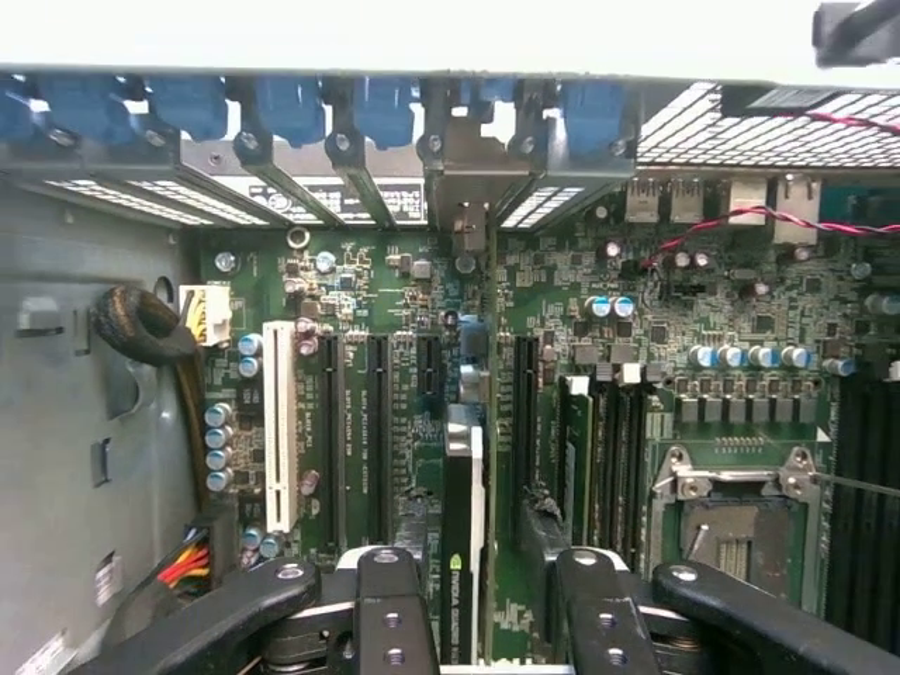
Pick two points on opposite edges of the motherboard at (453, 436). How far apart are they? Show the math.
Actual size ≈ 27.2 cm
Opposite edges: (209, 466), (837, 389)
Size in the image = √((837 − 209)² + (466 − 389)²) = 633 px
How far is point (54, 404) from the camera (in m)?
0.154
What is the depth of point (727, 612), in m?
0.087
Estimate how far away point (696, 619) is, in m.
0.091
